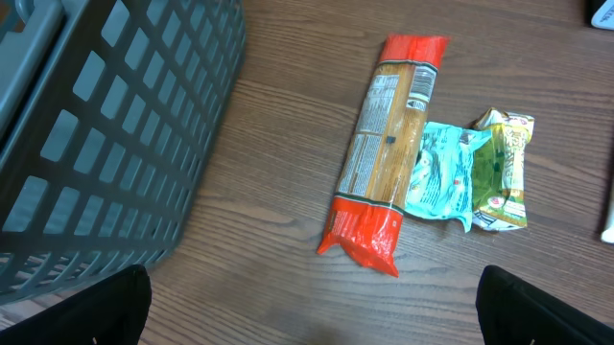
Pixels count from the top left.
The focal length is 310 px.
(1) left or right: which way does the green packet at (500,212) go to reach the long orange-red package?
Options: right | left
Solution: left
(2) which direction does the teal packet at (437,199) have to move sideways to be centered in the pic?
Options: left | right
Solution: left
